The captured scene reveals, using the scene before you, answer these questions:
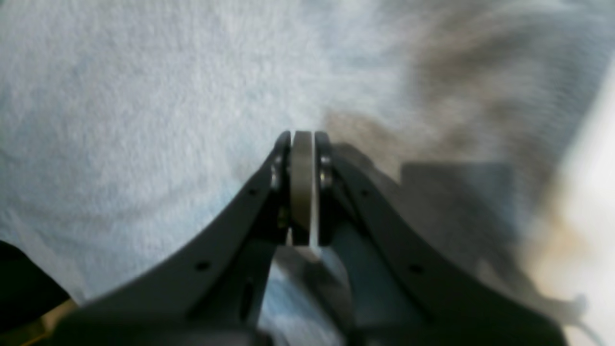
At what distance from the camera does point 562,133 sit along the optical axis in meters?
0.10

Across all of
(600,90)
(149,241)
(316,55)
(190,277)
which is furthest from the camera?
(149,241)

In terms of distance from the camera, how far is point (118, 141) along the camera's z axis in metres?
0.21

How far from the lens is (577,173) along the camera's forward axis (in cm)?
9.5

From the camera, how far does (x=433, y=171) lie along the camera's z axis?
0.12 metres

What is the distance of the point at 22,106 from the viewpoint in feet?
0.92

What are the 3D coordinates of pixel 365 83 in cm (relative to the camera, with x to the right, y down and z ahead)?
(2.7, -4.2, 12.4)

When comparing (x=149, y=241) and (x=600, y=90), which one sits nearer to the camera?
(x=600, y=90)

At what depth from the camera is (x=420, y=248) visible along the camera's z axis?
6.3cm

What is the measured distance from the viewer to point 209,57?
16.0cm

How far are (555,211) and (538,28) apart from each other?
0.225ft

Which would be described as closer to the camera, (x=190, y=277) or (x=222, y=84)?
(x=190, y=277)

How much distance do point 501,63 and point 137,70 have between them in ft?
0.72

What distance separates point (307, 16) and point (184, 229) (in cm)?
16.1

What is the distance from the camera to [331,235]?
9.5 centimetres

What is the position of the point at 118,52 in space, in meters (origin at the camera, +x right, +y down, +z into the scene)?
(-0.143, -0.091, 0.197)

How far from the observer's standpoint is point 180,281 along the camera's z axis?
53 mm

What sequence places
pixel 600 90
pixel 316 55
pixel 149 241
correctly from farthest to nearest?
pixel 149 241 → pixel 316 55 → pixel 600 90

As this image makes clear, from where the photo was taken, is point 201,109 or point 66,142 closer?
point 201,109

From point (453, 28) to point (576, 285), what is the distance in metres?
0.11

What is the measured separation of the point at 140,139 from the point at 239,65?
0.11 metres

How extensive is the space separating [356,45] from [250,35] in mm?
62

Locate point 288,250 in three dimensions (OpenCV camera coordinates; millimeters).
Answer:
(-12, 45, 153)
